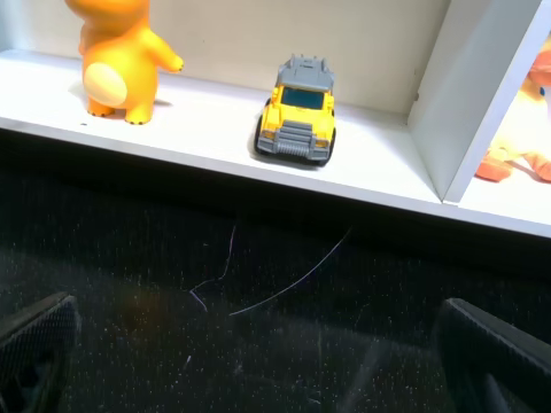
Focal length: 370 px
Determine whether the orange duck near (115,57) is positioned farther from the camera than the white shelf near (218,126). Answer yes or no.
no
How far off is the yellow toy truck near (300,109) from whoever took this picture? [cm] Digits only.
29.1
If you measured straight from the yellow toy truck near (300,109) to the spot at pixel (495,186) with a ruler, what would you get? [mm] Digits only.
185
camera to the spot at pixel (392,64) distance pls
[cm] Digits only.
42.6
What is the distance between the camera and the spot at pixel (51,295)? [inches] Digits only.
10.7
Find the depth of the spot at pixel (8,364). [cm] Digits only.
6.7
